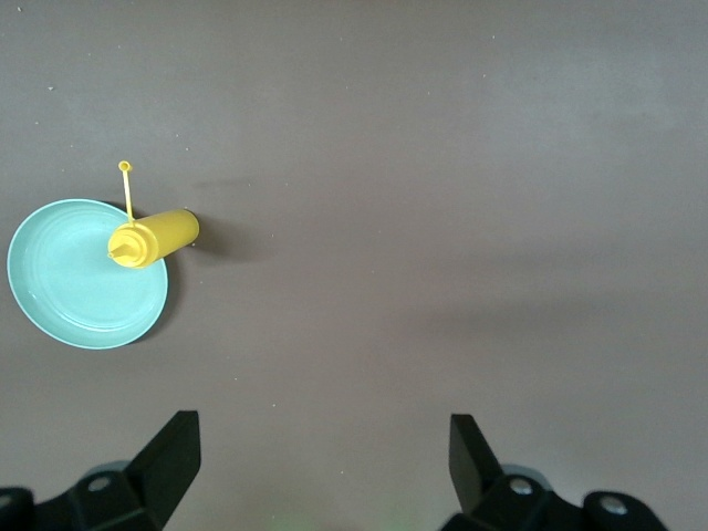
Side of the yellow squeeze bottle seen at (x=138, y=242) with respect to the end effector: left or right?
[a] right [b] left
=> b
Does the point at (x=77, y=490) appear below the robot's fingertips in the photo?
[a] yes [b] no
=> a
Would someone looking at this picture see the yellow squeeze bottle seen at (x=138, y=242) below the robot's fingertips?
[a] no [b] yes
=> a
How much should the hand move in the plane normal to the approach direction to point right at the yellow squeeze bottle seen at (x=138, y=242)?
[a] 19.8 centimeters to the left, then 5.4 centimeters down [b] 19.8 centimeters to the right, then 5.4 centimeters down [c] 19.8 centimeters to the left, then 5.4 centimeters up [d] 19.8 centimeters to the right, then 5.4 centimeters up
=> c
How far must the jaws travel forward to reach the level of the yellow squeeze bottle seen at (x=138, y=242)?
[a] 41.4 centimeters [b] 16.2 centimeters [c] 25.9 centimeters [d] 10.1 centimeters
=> c
